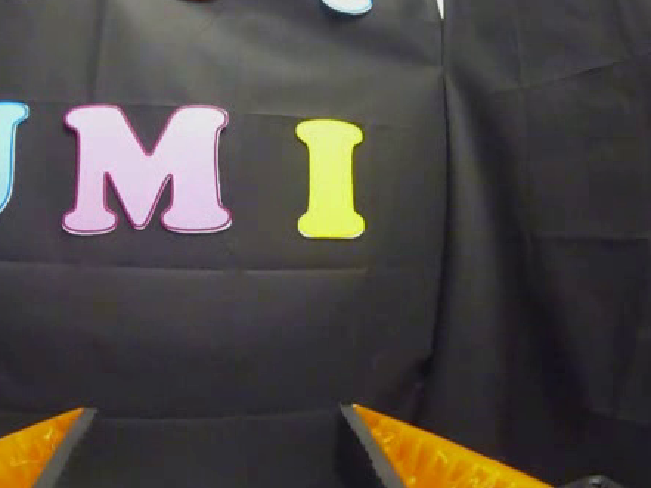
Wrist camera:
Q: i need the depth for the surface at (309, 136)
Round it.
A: 106 cm
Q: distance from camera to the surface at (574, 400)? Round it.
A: 80 cm
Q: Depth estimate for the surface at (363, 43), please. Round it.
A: 114 cm
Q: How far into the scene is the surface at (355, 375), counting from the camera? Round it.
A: 108 cm
